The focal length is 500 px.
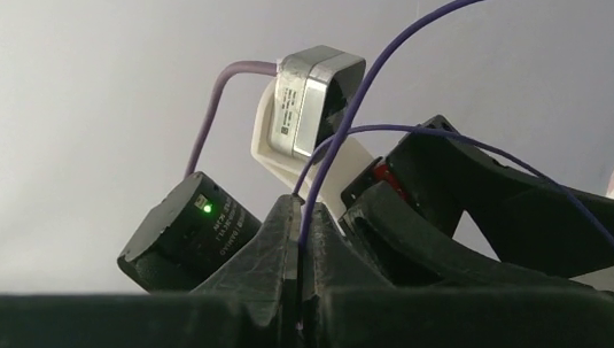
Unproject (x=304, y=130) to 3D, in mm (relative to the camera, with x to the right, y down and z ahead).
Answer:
(-1, -18, 201)

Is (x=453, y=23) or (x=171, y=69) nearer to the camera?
(x=453, y=23)

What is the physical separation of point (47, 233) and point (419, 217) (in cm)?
82.0

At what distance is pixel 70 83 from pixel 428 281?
71.5cm

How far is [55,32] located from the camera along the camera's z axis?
2.338 ft

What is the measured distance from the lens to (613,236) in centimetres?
22.3

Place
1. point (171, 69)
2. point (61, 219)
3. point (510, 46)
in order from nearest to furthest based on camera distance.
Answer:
point (510, 46), point (171, 69), point (61, 219)

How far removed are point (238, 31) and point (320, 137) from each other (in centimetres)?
51.3

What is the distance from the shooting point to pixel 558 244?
0.773ft

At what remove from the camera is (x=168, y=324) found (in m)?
0.034

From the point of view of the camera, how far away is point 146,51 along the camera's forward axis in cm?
70.3

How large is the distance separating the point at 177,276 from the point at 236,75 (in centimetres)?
50.1

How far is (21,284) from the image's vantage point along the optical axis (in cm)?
88.7

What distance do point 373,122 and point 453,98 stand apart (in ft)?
0.370

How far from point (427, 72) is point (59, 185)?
1.969ft

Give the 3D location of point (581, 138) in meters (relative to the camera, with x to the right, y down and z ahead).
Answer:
(0.368, -0.048, 0.656)

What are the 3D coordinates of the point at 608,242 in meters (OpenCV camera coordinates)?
(0.138, 0.031, 0.224)

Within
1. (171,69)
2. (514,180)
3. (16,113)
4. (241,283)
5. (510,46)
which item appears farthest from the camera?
(16,113)

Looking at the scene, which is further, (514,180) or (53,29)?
(53,29)

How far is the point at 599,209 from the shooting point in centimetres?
22.2

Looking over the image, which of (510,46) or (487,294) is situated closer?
(487,294)

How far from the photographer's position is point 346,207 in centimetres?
20.9

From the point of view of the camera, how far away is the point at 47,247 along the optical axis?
2.790 ft
